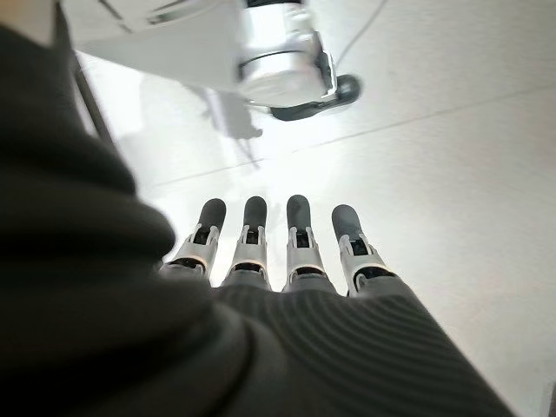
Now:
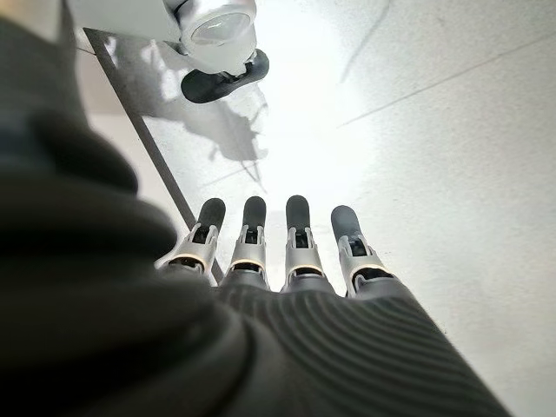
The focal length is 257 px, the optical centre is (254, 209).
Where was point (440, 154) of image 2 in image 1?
[375, 191]
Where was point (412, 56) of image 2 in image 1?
[362, 101]
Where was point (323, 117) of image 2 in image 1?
[279, 144]
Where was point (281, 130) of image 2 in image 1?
[240, 151]
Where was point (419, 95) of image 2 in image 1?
[364, 137]
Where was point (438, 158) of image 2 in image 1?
[373, 195]
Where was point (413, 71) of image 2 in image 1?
[361, 115]
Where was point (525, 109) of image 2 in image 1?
[452, 163]
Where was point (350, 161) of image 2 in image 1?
[298, 187]
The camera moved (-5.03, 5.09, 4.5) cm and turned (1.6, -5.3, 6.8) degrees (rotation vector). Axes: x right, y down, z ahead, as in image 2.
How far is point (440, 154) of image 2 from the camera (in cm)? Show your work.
Match in image 1: (375, 191)
Lens distortion: small
With the camera's turn undone = (375, 191) rotated by (-1.6, 5.3, -6.8) degrees = (402, 181)
Disparity in x = 402 - 440 = -38 px
Pixels from centre = 402 - 254 = 148 px
Depth = (focal length × move right - pixels from centre × move ahead) / disparity = (257 × (-5.03) - 148 × 4.5) / (-38) = (-1292.71 - 666) / (-38) = -1958.71 / (-38) = 51.5 cm
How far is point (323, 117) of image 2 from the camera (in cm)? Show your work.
Match in image 1: (279, 144)
Lens distortion: small
With the camera's turn undone = (279, 144) rotated by (-1.6, 5.3, -6.8) degrees = (295, 147)
Disparity in y = 147 - 117 = 30 px
Pixels from centre = 147 - 209 = -62 px
Depth = (focal length × move down - pixels from centre × move ahead) / disparity = (257 × 5.09 - (-62) × 4.5) / 30 = (1308.13 - (-279)) / 30 = 1587.13 / 30 = 52.9 cm
